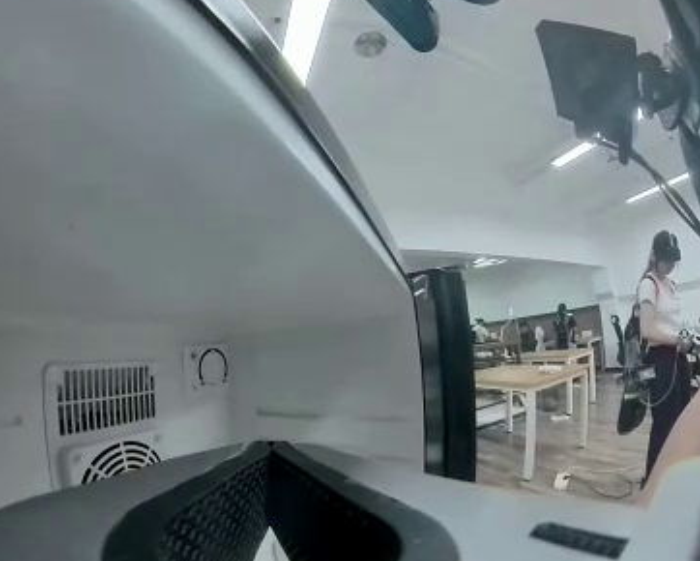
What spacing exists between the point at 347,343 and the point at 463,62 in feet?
10.961

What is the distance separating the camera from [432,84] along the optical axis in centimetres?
275.5

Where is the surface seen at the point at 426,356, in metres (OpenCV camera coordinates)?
(0.080, 0.077, 0.302)

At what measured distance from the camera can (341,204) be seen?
89 millimetres

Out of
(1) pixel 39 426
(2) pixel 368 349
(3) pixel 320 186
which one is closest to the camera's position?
(3) pixel 320 186

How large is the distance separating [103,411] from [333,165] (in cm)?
23.4

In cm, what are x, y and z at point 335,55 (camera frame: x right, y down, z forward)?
(-2.2, -197.9, 228.7)

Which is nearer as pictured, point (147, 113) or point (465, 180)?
point (147, 113)

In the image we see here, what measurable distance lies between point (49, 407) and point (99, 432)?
0.046m

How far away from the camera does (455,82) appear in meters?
2.771

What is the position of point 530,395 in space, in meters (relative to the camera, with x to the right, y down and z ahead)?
(1.336, 0.787, 1.983)

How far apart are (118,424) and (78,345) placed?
0.074m

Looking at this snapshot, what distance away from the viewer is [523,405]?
10.715ft

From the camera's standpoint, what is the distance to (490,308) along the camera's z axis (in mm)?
4728

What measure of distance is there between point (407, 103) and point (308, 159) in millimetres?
3442

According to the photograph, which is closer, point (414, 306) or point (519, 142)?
point (414, 306)

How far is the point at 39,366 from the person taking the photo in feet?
0.384

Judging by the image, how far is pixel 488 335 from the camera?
4.099 meters

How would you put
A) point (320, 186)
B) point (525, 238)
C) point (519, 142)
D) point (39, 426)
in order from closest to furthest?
point (320, 186), point (39, 426), point (519, 142), point (525, 238)

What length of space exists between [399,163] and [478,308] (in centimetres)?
256.2

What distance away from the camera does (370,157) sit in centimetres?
340.5

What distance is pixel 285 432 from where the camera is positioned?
0.301m

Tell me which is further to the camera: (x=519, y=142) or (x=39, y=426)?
(x=519, y=142)
